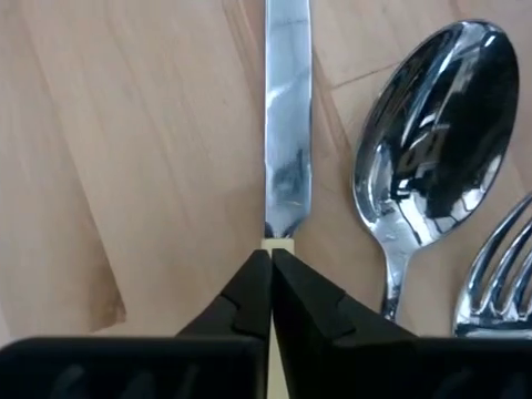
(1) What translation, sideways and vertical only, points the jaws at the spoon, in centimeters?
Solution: In its own frame, the gripper should go toward the spoon by 5.0 cm to the right and 3.4 cm up.
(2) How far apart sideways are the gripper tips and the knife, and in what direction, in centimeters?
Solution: With respect to the gripper tips, the lateral displacement of the knife is 0.6 cm to the right.
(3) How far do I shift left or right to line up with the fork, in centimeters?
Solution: For the fingers to line up with the fork, the hand should shift 7.3 cm to the right.
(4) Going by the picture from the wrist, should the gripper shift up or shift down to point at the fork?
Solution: To line up on the fork, the camera view shows the gripper should go down.
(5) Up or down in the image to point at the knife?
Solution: In the wrist camera frame, the gripper points at the knife by going up.
